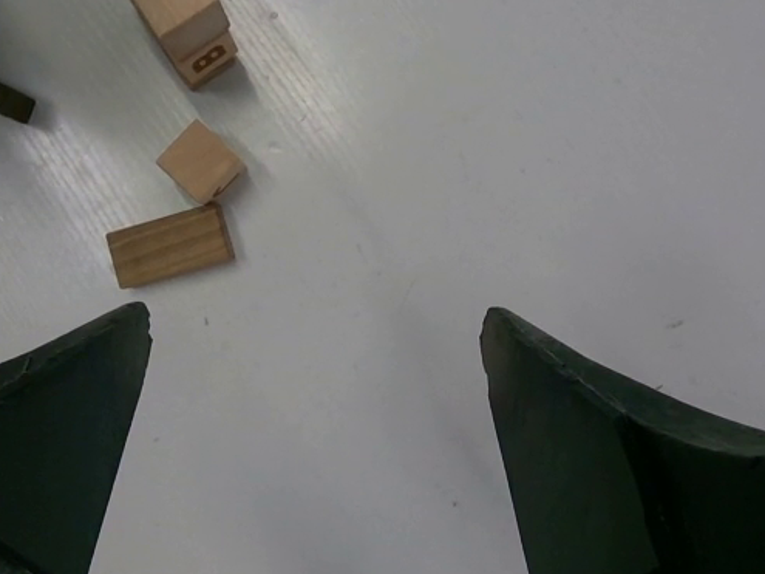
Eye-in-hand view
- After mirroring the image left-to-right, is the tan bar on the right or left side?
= right
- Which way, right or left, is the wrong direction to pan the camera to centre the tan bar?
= right
